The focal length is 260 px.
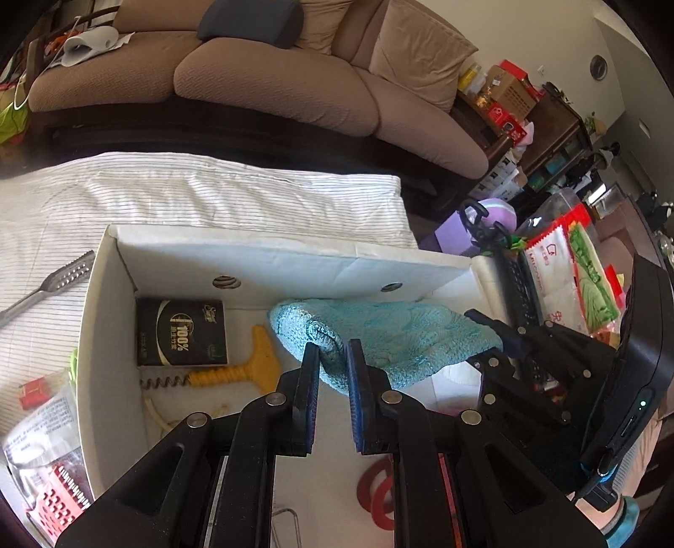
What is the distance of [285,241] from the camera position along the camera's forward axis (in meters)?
0.16

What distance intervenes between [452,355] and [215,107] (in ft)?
2.55

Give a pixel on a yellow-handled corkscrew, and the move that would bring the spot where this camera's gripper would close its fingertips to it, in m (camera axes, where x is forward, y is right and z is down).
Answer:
[236,367], offset (0.061, -0.076, 0.036)

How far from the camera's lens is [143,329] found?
15.3 cm

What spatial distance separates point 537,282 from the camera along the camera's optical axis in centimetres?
26.2

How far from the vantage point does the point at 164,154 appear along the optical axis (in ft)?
0.83

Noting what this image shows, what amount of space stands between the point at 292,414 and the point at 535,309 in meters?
0.30

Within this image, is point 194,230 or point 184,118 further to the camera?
point 184,118

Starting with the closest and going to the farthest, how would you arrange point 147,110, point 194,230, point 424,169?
point 194,230 → point 147,110 → point 424,169

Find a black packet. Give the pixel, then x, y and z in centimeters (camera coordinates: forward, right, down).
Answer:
(181,332), at (16.7, -11.1, 3.9)

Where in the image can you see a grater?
(55, 502)

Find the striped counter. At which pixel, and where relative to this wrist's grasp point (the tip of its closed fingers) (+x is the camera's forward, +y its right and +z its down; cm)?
(211, 190), offset (13.8, -14.0, -14.0)

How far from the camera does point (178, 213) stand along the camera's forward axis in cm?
23.9

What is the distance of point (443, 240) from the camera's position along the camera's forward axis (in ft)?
1.36

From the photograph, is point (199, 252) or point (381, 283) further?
point (381, 283)

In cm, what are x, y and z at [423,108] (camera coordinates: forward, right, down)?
(86.2, 38.3, -71.4)

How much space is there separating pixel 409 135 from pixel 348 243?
0.81 meters

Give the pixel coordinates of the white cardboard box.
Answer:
[291, 257]

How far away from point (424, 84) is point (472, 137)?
1.158 ft

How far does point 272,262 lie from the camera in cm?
16.7

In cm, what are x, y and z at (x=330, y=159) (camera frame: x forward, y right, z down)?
(83.0, -0.4, -41.5)

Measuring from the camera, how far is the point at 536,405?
9.2 centimetres
